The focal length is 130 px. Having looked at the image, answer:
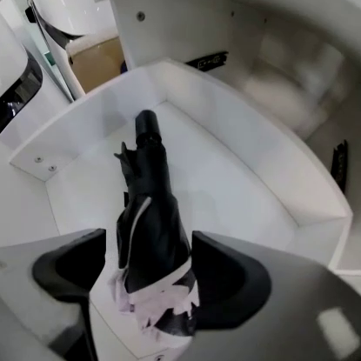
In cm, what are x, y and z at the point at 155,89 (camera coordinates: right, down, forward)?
(-3.8, -16.2, 19.8)

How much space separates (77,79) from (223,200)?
0.373 m

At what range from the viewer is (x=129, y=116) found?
0.203 metres

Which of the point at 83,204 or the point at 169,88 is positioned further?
the point at 169,88

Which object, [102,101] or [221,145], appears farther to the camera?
[221,145]

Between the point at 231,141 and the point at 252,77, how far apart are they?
1.103 feet

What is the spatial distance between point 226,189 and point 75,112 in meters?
0.245

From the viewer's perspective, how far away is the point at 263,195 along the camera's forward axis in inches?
7.81

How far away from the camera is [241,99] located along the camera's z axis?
13.8 cm

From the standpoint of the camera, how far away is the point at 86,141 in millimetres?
173

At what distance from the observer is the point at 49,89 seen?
0.963 ft

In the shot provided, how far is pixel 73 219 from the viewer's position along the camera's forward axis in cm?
14.9

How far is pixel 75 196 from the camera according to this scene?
6.28 inches

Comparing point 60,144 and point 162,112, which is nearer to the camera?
point 60,144

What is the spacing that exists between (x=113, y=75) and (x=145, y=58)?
12.8 centimetres

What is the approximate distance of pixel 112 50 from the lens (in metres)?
0.173

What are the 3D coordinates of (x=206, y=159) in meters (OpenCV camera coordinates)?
(0.041, -0.032, 0.205)
